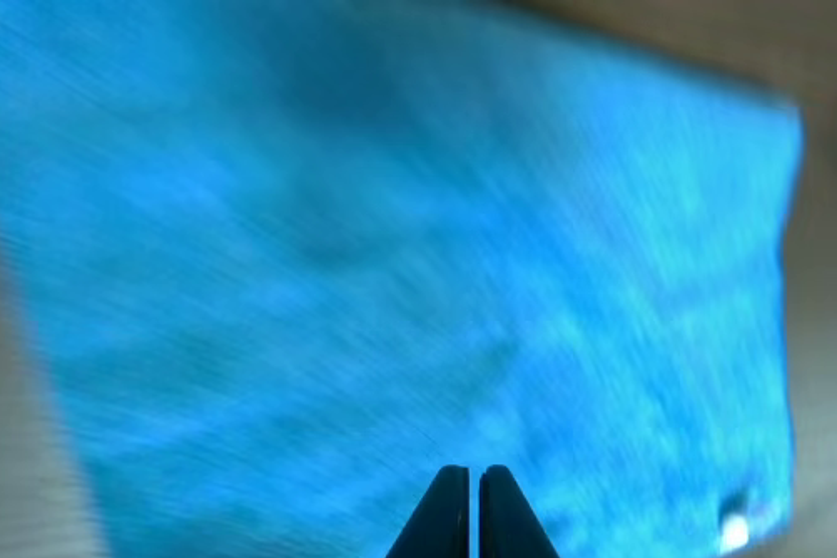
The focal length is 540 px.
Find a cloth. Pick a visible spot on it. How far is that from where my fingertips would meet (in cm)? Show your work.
Where the fingertips would meet: pixel (465, 493), depth ≈ 9.5 cm
Cloth: pixel (383, 226), depth ≈ 19.2 cm
Forward = object depth - fingertip depth = 19.2 - 9.5 = 9.7 cm
Right of the fingertips ≈ -3.0 cm
Down from the fingertips ≈ -6.0 cm
Total distance = sqrt(forward^2 + right^2 + down^2) = sqrt(9.7^2 + (-3.0)^2 + (-6.0)^2) = 11.8 cm
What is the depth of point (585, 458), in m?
0.24
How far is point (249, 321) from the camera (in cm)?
18.3
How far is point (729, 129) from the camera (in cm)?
23.2
